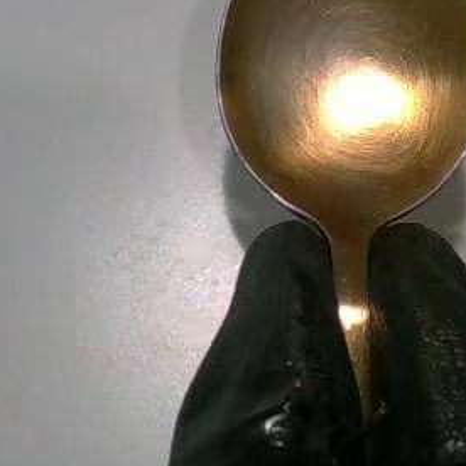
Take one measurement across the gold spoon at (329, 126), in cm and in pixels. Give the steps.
Actual size ≈ 4.0 cm
Endpoints: (219, 86), (452, 172)
Size in pixels = √((452 − 219)² + (172 − 86)²) = 248 px
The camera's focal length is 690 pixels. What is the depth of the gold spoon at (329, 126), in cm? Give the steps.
Distance from the camera = focal length × actual size / size in pixels = 690 × 4.0 / 248 = 11.1 cm
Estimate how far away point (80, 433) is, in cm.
11.1
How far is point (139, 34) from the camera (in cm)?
13.9
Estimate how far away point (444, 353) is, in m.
0.068
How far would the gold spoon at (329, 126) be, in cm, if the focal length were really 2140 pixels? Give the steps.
Distance from the camera = focal length × actual size / size in pixels = 2140 × 4.0 / 248 = 34.5 cm
